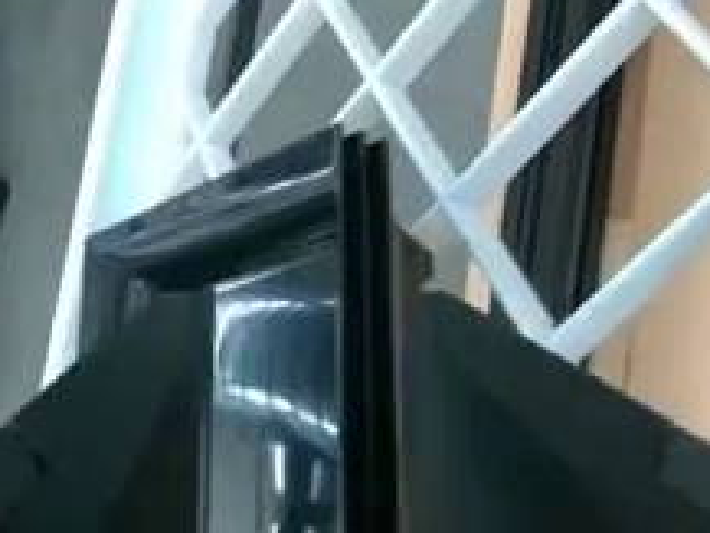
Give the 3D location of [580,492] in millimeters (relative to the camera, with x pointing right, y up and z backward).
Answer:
(14, -14, -72)

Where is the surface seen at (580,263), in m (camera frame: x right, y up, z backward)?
(0.059, 0.002, -0.295)

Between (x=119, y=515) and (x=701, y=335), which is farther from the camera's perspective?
(x=701, y=335)

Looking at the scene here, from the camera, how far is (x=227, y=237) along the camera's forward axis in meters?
0.130

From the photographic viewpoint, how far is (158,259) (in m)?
0.139

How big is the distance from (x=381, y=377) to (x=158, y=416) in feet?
0.114

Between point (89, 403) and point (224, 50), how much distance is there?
0.443 feet

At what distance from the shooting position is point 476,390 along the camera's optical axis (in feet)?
0.288

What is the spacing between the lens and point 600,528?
0.069m

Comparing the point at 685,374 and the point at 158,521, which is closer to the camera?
the point at 158,521

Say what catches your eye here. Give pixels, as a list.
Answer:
- flat square plate [269, 420]

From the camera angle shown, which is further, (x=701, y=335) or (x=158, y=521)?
(x=701, y=335)

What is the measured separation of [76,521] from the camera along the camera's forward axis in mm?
62

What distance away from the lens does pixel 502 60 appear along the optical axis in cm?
31.4

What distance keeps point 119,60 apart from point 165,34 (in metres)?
0.010

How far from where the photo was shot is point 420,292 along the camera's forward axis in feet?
0.355

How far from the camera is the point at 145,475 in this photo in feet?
0.242

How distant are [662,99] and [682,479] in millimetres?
230
